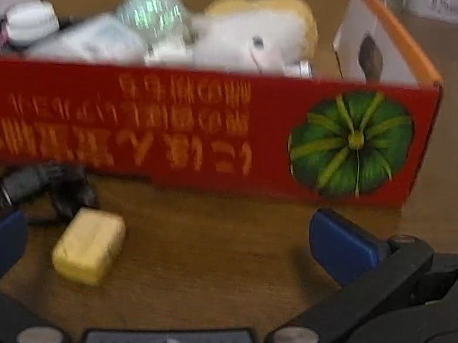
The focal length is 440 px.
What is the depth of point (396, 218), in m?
0.200
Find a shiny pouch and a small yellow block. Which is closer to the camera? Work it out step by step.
Shiny pouch: pixel (155, 11), depth ≈ 32.8 cm
Small yellow block: pixel (89, 246), depth ≈ 17.8 cm
Compare the depths: 17.8 < 32.8
Answer: small yellow block
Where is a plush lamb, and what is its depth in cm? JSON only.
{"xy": [257, 37], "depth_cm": 27.4}
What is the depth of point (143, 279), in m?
0.176
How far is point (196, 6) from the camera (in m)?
0.411
